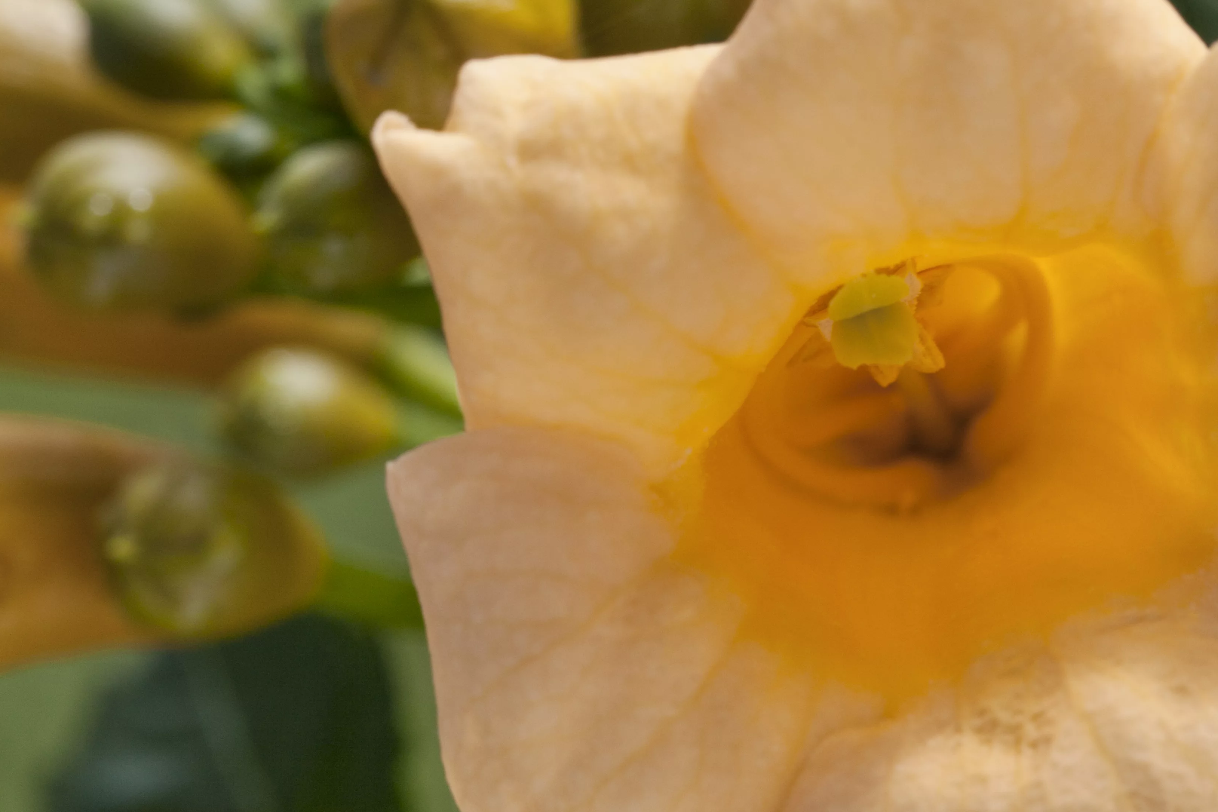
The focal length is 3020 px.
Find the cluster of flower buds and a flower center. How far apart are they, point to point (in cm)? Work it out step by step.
Cluster of flower buds: pixel (231, 174), depth ≈ 14.6 cm
Flower center: pixel (963, 464), depth ≈ 14.3 cm
Difference across the image ≈ 3.8 cm
Depth difference = 14.6 − 14.3 = 0.3 cm
Distance = √(difference across the image² + depth difference²) = √(3.8² + 0.3²) = 3.8 cm
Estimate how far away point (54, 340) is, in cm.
15.5
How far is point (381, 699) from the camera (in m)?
0.17
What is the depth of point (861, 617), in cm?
13.0
